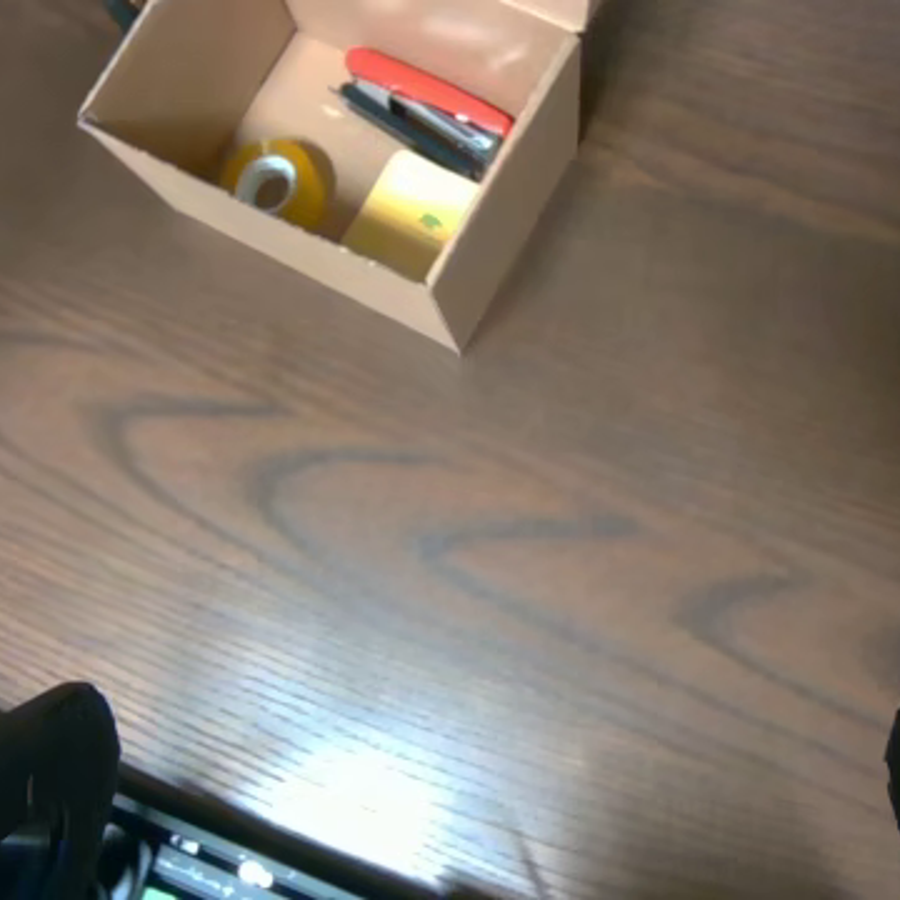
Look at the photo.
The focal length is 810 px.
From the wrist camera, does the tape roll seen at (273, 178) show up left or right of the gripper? left
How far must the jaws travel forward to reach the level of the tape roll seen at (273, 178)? 40.6 cm along the approach axis.
